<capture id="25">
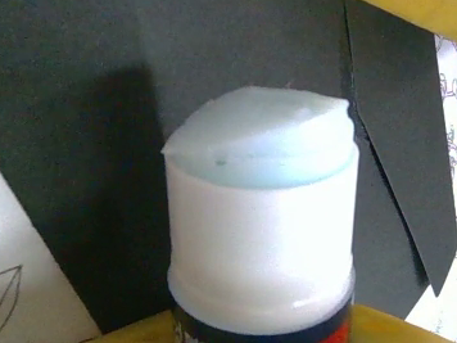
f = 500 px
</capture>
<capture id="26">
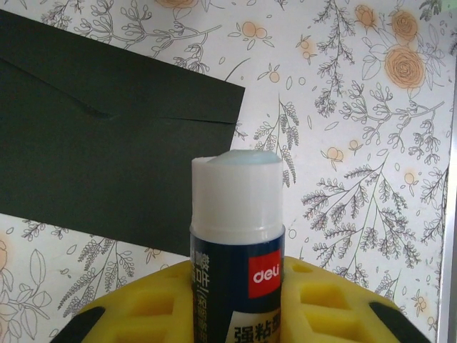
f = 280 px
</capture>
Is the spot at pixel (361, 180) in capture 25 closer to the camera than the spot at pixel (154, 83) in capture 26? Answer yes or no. yes
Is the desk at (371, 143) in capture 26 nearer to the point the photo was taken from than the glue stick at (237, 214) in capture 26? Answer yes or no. no
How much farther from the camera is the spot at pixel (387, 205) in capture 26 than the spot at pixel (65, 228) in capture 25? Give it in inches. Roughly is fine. 6 inches
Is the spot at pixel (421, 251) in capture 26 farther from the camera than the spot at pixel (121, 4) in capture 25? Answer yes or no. yes
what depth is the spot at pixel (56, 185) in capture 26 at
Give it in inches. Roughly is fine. 7 inches
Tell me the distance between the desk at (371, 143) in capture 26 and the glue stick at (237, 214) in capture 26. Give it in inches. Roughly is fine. 8 inches
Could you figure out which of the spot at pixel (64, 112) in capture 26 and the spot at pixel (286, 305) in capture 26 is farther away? the spot at pixel (64, 112) in capture 26
